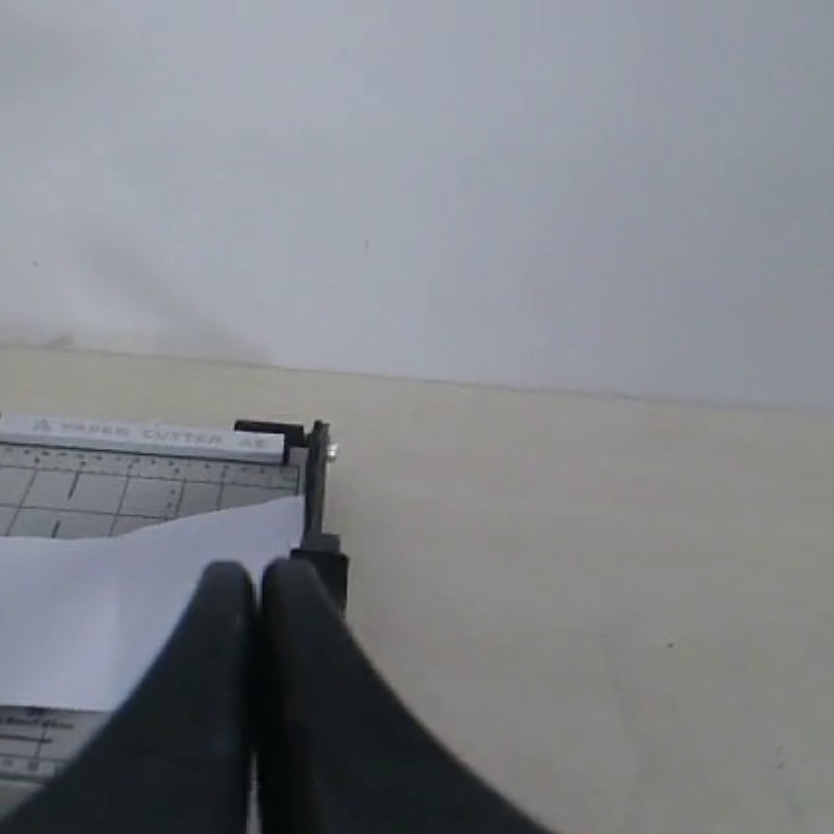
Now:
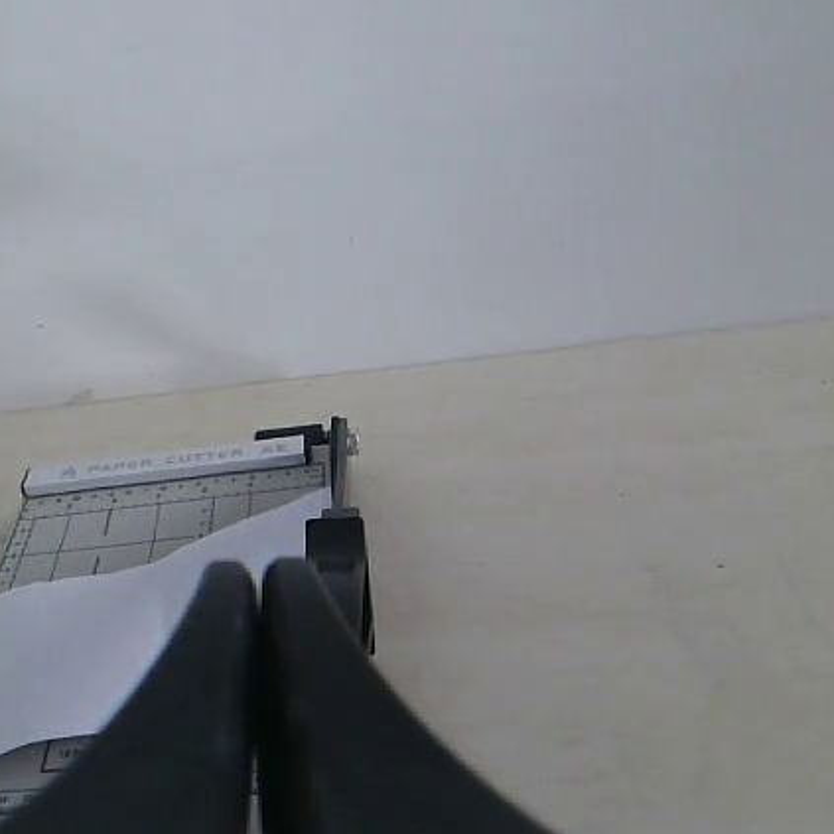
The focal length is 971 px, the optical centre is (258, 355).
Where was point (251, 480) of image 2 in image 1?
[224, 470]
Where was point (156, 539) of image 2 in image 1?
[121, 513]
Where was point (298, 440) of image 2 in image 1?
[278, 439]
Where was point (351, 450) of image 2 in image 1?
[329, 457]
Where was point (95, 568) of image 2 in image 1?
[54, 531]
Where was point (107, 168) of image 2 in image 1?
[135, 122]
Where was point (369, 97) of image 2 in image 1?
[416, 105]
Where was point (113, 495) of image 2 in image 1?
[82, 458]
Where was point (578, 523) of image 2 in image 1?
[539, 573]
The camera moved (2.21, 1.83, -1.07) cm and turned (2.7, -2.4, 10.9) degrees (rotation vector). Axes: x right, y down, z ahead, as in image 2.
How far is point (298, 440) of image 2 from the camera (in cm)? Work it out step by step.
In image 1: (278, 439)
Lens distortion: small
With the camera's turn undone = (278, 439) rotated by (-2.7, 2.4, -10.9) degrees = (339, 476)
Shift in x = 339 − 298 = 41 px
Pixels from centre = 339 − 258 = 81 px
Depth = (focal length × move right − pixels from centre × move ahead) ÷ shift = (971 × 2.21 − 81 × (-1.07)) ÷ 41 = (2145.91 − (-86.67)) ÷ 41 = 2232.58 ÷ 41 = 54.5 cm
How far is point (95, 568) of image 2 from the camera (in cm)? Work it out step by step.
In image 1: (54, 531)
Lens distortion: small
With the camera's turn undone = (54, 531) rotated by (-2.7, 2.4, -10.9) degrees = (135, 609)
Shift in y = 609 − 568 = 41 px
Pixels from centre = 609 − 355 = 254 px
Depth = (focal length × move down − pixels from centre × move ahead) ÷ shift = (971 × 1.83 − 254 × (-1.07)) ÷ 41 = (1776.93 − (-271.78)) ÷ 41 = 2048.71 ÷ 41 = 50.0 cm
